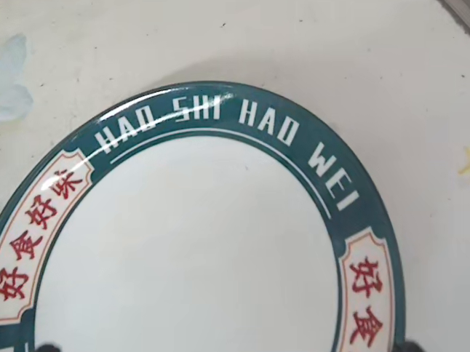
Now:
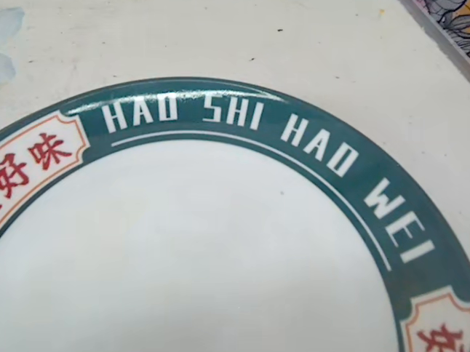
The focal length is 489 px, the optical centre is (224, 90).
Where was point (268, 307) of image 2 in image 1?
[245, 264]
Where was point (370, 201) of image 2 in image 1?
[312, 163]
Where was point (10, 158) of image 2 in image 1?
[38, 199]
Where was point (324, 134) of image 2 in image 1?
[271, 111]
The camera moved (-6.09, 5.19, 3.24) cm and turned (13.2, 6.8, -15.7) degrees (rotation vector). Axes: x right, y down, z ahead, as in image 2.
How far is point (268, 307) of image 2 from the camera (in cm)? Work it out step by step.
In image 1: (245, 264)
Lens distortion: small, but non-square pixels can throw off triangulation
Depth by eye ≈ 17.8 cm
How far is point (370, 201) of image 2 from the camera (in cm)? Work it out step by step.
In image 1: (312, 163)
Lens distortion: small, but non-square pixels can throw off triangulation
Depth by eye ≈ 19.4 cm
